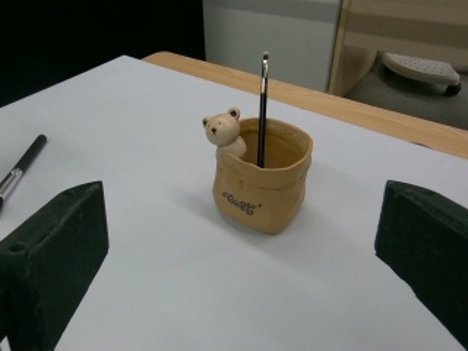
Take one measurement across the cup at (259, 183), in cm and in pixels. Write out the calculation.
Real size: about 9.7 cm
Opposite edges: (251, 227), (271, 119)
Size in pixels = sqrt((271 - 251)^2 + (227 - 119)^2) = 110 px
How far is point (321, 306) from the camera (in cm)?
23.1
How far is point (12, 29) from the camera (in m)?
1.034
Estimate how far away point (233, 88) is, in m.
0.499
